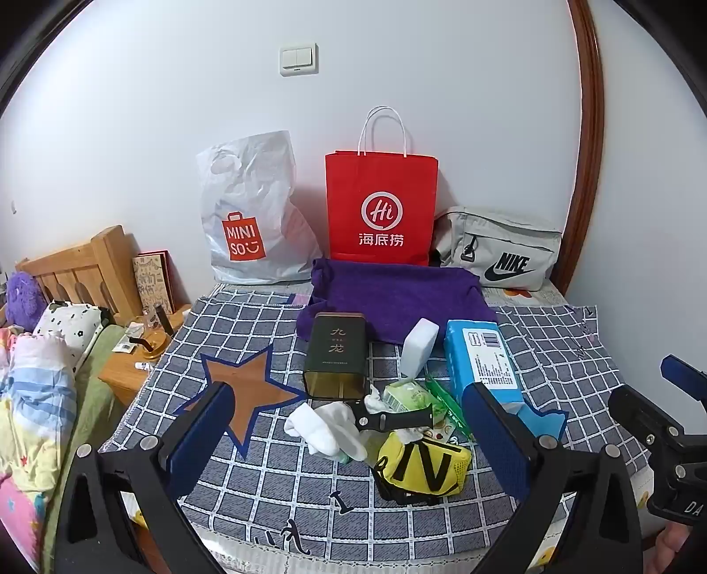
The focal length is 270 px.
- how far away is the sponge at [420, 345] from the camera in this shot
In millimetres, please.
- It's roughly 339 mm from the lens.
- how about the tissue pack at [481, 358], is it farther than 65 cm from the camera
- No
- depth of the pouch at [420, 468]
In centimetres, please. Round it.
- Somewhere near 26 cm.
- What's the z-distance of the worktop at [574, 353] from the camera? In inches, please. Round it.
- The worktop at [574, 353] sits about 16 in away.
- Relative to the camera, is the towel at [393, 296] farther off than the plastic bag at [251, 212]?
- Yes
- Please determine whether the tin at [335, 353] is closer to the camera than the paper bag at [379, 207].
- Yes
